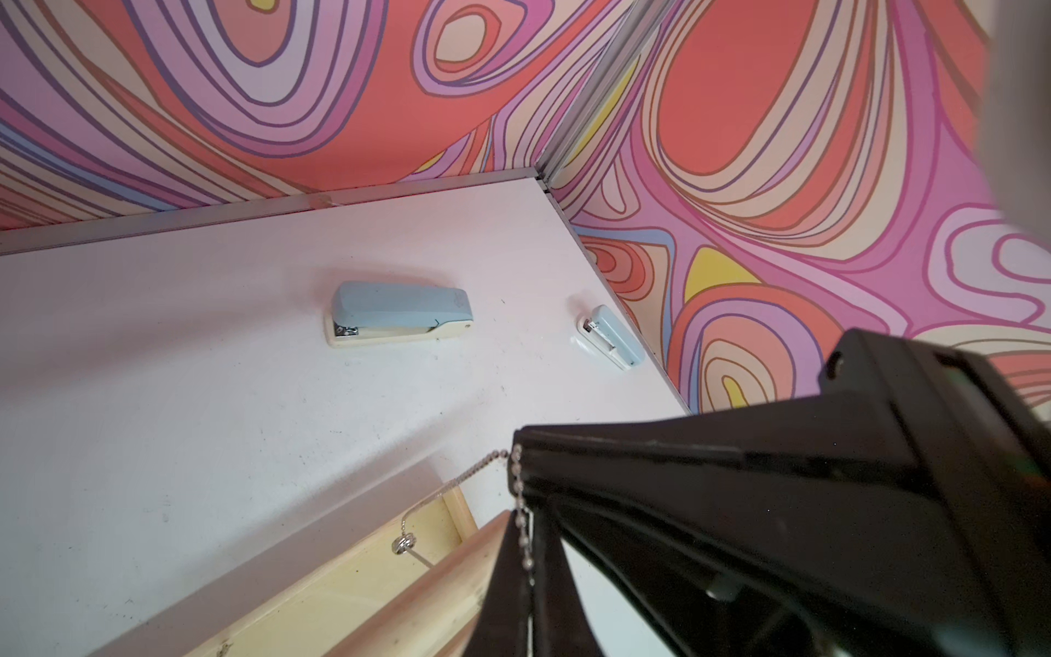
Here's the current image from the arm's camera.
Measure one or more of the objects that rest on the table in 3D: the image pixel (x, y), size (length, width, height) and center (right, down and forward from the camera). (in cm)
1. blue stapler: [361, 313], [14.1, 3.9, 6.4], [-13.0, -1.1, 38.9] cm
2. blue stapler: [603, 330], [10.2, 2.9, 4.7], [12.8, 1.4, 54.6] cm

